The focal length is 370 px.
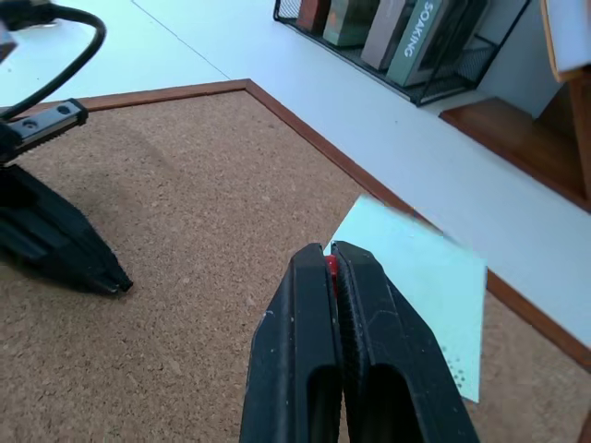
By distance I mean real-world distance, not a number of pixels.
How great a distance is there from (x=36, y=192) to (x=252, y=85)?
264 millimetres

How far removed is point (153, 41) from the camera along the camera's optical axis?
1.408 feet

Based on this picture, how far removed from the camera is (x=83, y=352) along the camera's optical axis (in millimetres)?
154

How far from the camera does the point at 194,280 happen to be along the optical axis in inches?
7.62

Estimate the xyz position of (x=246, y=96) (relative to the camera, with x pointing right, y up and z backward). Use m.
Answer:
(-0.044, 0.126, -0.362)

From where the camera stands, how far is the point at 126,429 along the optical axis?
0.138 metres

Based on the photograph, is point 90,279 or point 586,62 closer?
point 90,279

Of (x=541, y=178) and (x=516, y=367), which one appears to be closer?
(x=516, y=367)

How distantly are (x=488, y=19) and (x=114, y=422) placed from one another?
2.180 ft

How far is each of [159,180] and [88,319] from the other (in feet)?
0.349

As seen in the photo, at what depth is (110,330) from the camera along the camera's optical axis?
0.536 ft

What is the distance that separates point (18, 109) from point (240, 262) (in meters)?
0.138

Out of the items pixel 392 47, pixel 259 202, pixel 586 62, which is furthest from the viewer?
pixel 392 47

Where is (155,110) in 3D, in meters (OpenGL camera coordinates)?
(-0.113, 0.095, -0.304)

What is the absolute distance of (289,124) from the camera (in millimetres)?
341

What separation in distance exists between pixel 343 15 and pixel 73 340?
539mm

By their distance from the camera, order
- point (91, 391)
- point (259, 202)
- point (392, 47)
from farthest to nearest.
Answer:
point (392, 47)
point (259, 202)
point (91, 391)

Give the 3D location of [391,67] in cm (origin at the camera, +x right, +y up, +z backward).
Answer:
(13.9, 21.1, -49.2)

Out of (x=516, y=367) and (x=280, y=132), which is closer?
(x=516, y=367)

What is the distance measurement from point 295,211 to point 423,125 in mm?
261

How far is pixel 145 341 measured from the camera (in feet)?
0.537

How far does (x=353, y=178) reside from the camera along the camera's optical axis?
0.302 meters

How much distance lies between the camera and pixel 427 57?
482mm
